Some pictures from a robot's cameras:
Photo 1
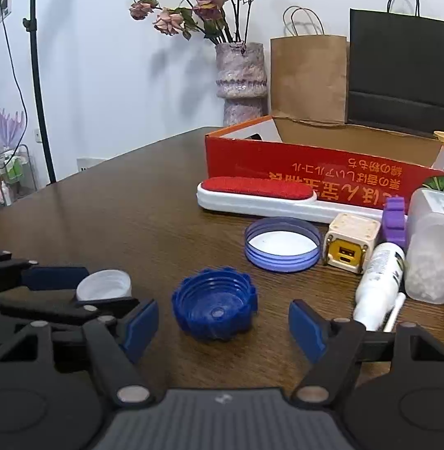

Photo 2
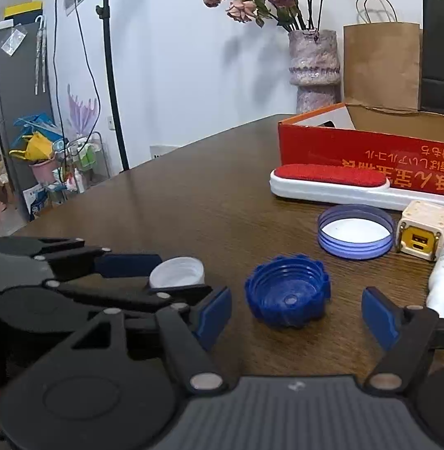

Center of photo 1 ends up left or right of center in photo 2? Right.
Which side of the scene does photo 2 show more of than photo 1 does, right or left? Left.
